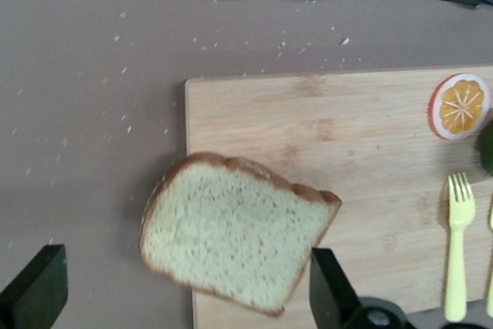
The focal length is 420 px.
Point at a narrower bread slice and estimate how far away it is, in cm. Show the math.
Pixel: (232, 230)
Edge pixels: (209, 293), (259, 164)
Size in pixels = sqrt((259 - 209)^2 + (293 - 164)^2) = 138 px
Real size ≈ 11.0 cm
Distance = focal length * real size / size in pixels = 420 * 11.0 / 138 = 33.5 cm
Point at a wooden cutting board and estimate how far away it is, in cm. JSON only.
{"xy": [349, 133], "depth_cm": 34.0}
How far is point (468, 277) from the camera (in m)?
0.40
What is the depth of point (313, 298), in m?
0.14
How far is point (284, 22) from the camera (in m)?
0.32
